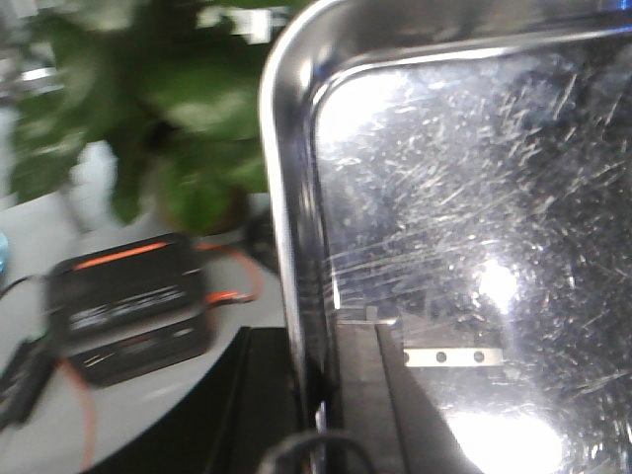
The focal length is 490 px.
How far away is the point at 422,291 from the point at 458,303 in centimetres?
1.1

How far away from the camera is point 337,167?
14.1cm

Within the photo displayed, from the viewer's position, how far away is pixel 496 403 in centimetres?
14.5

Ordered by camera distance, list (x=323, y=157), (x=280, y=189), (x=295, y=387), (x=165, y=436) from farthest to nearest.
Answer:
(x=323, y=157)
(x=280, y=189)
(x=295, y=387)
(x=165, y=436)

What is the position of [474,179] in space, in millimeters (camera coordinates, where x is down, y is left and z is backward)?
(-10, -49, -143)

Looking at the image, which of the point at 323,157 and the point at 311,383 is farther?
the point at 323,157

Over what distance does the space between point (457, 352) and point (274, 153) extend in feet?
0.272

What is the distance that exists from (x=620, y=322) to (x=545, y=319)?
0.029 metres

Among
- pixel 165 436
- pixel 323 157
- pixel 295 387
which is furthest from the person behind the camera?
pixel 323 157

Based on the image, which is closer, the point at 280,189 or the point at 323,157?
the point at 280,189

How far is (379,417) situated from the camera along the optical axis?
0.075 m

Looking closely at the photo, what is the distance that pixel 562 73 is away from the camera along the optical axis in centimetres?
14.8

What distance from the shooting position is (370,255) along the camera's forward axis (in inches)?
5.57

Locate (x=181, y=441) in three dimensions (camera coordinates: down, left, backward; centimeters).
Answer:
(3.1, 1.7, -6.6)

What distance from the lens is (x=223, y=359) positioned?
0.300 feet

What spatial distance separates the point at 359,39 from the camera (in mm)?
135

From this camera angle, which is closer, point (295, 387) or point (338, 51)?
point (295, 387)

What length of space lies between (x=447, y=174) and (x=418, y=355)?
55mm

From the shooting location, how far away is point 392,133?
0.142m

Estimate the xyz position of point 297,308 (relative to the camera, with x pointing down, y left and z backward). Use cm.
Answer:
(2.0, 0.1, -10.3)

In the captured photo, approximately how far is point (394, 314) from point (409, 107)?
0.202ft

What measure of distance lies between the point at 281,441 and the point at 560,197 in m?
0.115

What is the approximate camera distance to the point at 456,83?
145 mm
